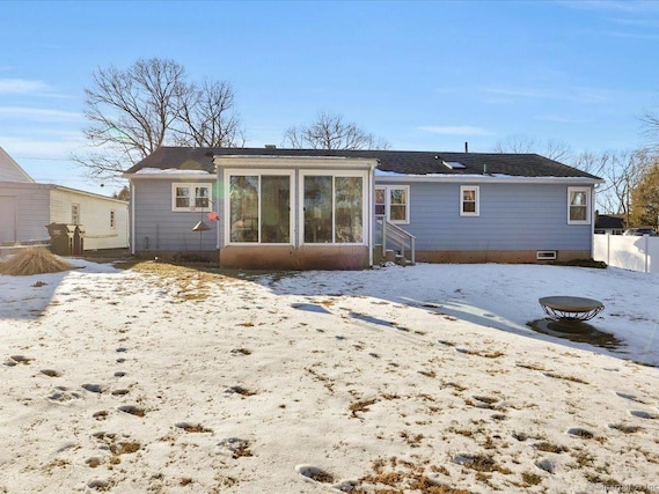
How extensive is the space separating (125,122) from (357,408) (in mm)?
29757

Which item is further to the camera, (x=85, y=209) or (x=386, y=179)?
(x=85, y=209)

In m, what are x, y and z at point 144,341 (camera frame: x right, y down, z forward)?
(-2.18, 1.12, 4.73)

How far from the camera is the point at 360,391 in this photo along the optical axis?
368 centimetres

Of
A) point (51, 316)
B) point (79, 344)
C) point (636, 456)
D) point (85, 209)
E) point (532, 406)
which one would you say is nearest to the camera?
point (636, 456)

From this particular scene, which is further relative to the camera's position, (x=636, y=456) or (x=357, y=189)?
(x=357, y=189)

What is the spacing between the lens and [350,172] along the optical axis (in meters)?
11.1

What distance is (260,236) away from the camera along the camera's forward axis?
1101 cm

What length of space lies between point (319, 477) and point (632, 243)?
61.6 ft

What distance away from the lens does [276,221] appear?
1101 cm

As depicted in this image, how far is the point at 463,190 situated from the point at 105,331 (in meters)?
13.0

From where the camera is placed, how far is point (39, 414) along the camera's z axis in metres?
3.02

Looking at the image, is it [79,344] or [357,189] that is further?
[357,189]

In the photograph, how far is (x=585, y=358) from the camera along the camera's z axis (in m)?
4.91

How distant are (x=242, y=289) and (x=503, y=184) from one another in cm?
1121

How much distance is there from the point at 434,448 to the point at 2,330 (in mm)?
5172

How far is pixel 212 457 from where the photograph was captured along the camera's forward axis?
259cm

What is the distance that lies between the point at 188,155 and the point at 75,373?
14.1 metres

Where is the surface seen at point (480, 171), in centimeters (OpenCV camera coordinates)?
(577, -289, 1576)

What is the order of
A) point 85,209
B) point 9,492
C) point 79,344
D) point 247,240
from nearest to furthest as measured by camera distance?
point 9,492
point 79,344
point 247,240
point 85,209

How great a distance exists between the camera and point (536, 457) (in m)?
2.73

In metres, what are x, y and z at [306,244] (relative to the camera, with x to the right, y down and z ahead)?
(-0.64, -0.07, 11.08)

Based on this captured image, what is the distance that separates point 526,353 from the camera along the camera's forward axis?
4959 millimetres
